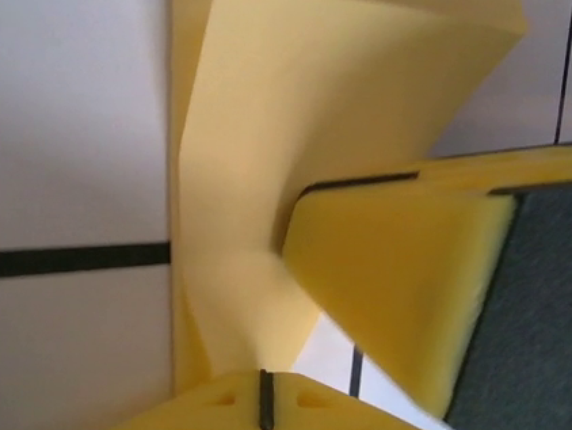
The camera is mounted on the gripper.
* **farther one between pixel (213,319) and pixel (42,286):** Pixel (213,319)
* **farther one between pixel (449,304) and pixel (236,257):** Pixel (236,257)
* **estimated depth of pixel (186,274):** 9.2 centimeters
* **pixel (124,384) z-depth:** 8.7 centimeters
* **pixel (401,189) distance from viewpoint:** 9.0 centimeters
